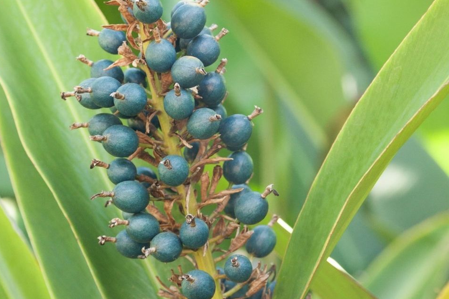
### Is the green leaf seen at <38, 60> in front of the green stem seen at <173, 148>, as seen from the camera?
No

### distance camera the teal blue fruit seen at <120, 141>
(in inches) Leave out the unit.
12.7

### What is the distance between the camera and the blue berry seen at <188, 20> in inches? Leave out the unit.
12.9

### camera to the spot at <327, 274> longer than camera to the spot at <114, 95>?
Yes

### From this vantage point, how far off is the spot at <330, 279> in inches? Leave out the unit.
14.4

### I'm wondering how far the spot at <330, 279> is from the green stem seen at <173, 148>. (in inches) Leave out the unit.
3.1

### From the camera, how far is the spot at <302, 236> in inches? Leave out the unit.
13.5

